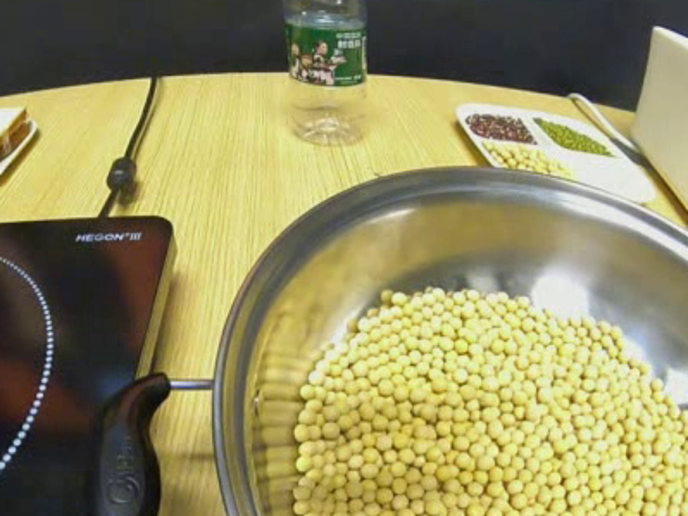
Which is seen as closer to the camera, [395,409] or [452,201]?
[395,409]

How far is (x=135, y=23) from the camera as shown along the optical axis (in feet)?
1.967

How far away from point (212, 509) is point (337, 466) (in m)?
0.055

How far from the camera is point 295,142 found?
0.462 m

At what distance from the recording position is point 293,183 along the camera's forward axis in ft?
1.326

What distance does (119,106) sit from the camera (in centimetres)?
50.7

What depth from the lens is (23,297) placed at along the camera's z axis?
0.211 meters

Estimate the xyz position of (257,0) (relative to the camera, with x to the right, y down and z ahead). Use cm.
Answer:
(-6.9, -35.6, 60.9)

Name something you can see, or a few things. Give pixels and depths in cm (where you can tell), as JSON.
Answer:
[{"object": "water bottle", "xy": [325, 28]}, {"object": "pot", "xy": [523, 459], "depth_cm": 22.3}]

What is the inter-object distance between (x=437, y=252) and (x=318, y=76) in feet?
0.693

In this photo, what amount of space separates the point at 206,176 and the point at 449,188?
0.647 ft

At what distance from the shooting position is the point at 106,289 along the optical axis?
222 mm

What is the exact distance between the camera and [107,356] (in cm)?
19.3

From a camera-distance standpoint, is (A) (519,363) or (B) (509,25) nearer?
(A) (519,363)

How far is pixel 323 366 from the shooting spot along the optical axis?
244 millimetres

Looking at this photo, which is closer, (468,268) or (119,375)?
(119,375)

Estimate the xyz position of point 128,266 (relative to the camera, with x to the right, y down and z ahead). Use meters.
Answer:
(-0.096, 0.003, 0.235)

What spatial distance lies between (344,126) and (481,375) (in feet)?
0.902
